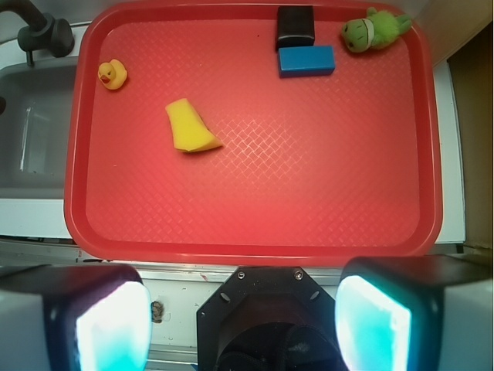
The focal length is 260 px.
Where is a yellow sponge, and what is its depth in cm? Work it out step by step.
Pixel: (191, 126)
Opposite edges: (166, 106), (203, 151)
Size in pixels = √((203 - 166)² + (151 - 106)²) = 58 px
Actual size ≈ 6.2 cm
Depth = focal length · actual size / size in pixels = 260 · 6.2 / 58 = 27.8 cm
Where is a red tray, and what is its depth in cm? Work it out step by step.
Pixel: (255, 224)
Opposite edges: (70, 133), (438, 133)
Size in pixels = 438 - 70 = 368 px
Actual size ≈ 41.4 cm
Depth = focal length · actual size / size in pixels = 260 · 41.4 / 368 = 29.2 cm
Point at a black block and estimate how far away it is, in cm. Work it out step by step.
Pixel: (295, 26)
Opposite edges: (277, 28), (313, 28)
Size in pixels = 313 - 277 = 36 px
Actual size ≈ 4.0 cm
Depth = focal length · actual size / size in pixels = 260 · 4.0 / 36 = 28.9 cm
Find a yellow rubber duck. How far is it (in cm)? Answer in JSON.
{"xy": [113, 75], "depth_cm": 28.2}
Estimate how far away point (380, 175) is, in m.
0.28
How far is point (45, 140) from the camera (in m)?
0.31
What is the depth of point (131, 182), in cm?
28.9
